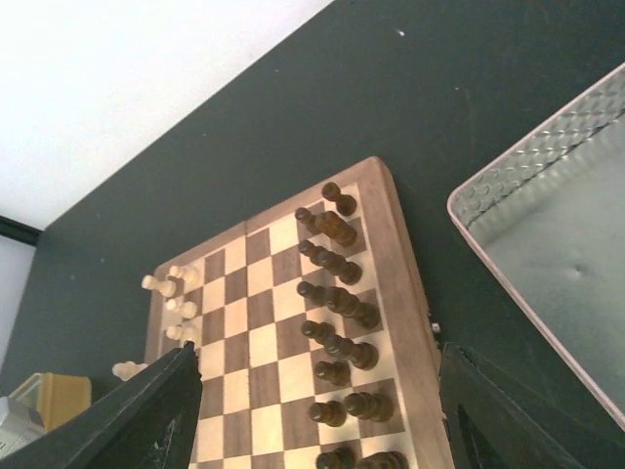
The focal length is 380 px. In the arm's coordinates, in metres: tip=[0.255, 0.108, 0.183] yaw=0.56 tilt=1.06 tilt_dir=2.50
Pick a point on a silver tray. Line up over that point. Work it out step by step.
Silver tray: at (541, 214)
Going straight down, the gripper lands at: (480, 412)
Error right in the picture: about 0.062 m
Error up in the picture: about 0.114 m
Picture right, in the arm's axes = (cos(yaw), sin(yaw)) = (cos(0.56), sin(0.56)) = (0.847, 0.531)
Picture up, in the arm's axes = (-sin(yaw), cos(yaw)) = (-0.531, 0.847)
Move = error right * picture right + error up * picture up = 0.062 * (0.847, 0.531) + 0.114 * (-0.531, 0.847) = (-0.008, 0.129) m
New position = tip + move = (0.255, 0.108) + (-0.008, 0.129) = (0.247, 0.237) m
Distance to move = sqrt((-0.008)^2 + 0.129^2) = 0.129 m
Lined up before the move (within 0.02 m)? 0.129 >= 0.02, so no
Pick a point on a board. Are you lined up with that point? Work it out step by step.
Board: at (257, 361)
Going straight down, the gripper lands at: (480, 412)
Error right in the picture: about -0.155 m
Error up in the picture: about 0.041 m
Picture right, in the arm's axes = (cos(yaw), sin(yaw)) = (cos(0.56), sin(0.56)) = (0.847, 0.531)
Picture up, in the arm's axes = (-sin(yaw), cos(yaw)) = (-0.531, 0.847)
Move = error right * picture right + error up * picture up = -0.155 * (0.847, 0.531) + 0.041 * (-0.531, 0.847) = (-0.153, -0.048) m
New position = tip + move = (0.255, 0.108) + (-0.153, -0.048) = (0.102, 0.060) m
Distance to move = sqrt((-0.153)^2 + (-0.048)^2) = 0.160 m
Lined up (within 0.02 m)? 0.160 >= 0.02, so no
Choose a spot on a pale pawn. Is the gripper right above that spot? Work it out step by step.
Pale pawn: at (166, 287)
Going straight down, the gripper lands at: (480, 412)
Error right in the picture: about -0.277 m
Error up in the picture: about 0.125 m
Picture right, in the arm's axes = (cos(yaw), sin(yaw)) = (cos(0.56), sin(0.56)) = (0.847, 0.531)
Picture up, in the arm's axes = (-sin(yaw), cos(yaw)) = (-0.531, 0.847)
Move = error right * picture right + error up * picture up = -0.277 * (0.847, 0.531) + 0.125 * (-0.531, 0.847) = (-0.301, -0.041) m
New position = tip + move = (0.255, 0.108) + (-0.301, -0.041) = (-0.046, 0.067) m
Distance to move = sqrt((-0.301)^2 + (-0.041)^2) = 0.304 m
Lined up (within 0.02 m)? 0.304 >= 0.02, so no
